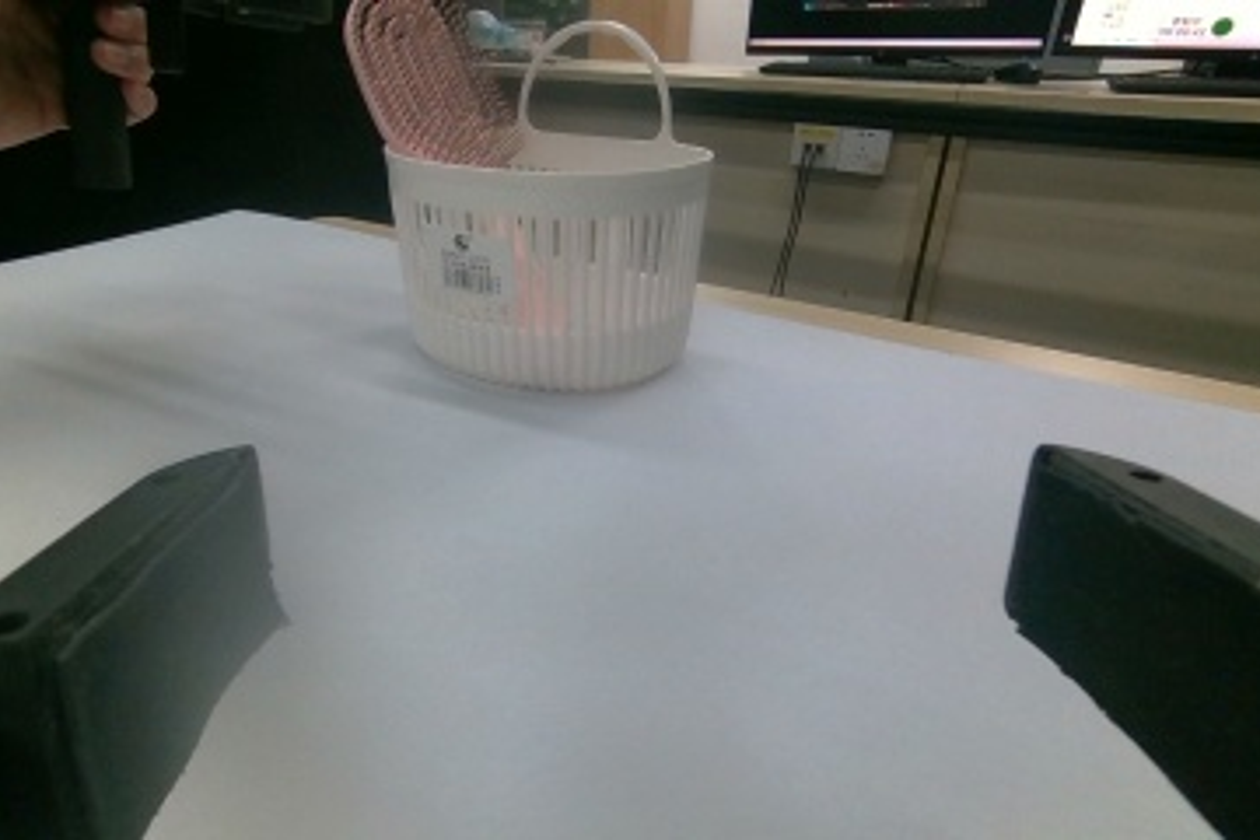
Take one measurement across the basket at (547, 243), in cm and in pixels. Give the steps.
True size ~ 14.1 cm
Opposite edges: (400, 235), (705, 188)
Apparent size = sqrt((705 - 400)**2 + (235 - 188)**2) = 309 px
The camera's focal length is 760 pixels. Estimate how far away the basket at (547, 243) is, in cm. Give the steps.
Distance from the camera = focal length * true size / apparent size = 760 * 14.1 / 309 = 34.7 cm
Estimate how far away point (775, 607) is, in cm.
22.9
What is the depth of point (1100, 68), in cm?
142.2
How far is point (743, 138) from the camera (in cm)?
146.4
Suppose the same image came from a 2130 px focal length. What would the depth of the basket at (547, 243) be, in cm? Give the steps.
Distance from the camera = focal length * true size / apparent size = 2130 * 14.1 / 309 = 97.2 cm
